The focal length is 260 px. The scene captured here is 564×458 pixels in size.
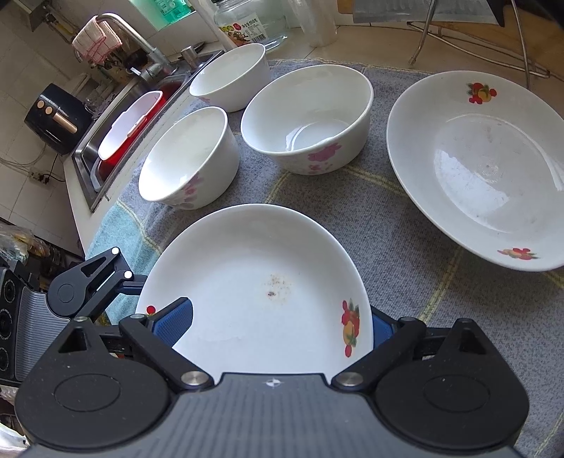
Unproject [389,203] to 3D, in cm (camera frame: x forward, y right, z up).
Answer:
(17.5, 8.4, 2.7)

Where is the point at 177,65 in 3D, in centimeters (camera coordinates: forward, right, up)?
(55.8, -25.6, 47.3)

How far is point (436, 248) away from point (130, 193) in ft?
1.238

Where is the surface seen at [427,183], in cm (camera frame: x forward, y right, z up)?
(15.2, 10.4, 3.9)

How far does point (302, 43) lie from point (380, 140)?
0.872 ft

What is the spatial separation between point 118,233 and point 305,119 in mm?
286

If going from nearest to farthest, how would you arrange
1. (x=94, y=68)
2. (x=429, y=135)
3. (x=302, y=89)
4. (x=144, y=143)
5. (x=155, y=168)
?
(x=429, y=135) < (x=302, y=89) < (x=155, y=168) < (x=144, y=143) < (x=94, y=68)

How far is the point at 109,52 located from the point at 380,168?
76.2 centimetres

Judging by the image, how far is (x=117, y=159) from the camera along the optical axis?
451mm

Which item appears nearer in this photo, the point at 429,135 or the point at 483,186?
the point at 483,186

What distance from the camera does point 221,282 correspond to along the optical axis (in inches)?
7.07

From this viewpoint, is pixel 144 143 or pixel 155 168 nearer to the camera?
pixel 155 168

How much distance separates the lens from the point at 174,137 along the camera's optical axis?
25.8 cm

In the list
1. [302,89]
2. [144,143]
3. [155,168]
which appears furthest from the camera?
[144,143]

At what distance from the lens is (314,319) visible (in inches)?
5.75

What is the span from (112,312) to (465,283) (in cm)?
34.8

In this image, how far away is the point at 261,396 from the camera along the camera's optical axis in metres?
0.051

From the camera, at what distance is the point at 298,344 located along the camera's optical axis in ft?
0.475

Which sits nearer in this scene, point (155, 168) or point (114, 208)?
point (155, 168)

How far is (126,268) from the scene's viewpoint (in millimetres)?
204

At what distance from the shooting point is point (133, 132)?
1.432 feet

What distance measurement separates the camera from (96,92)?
771mm

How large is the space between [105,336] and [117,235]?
297 millimetres
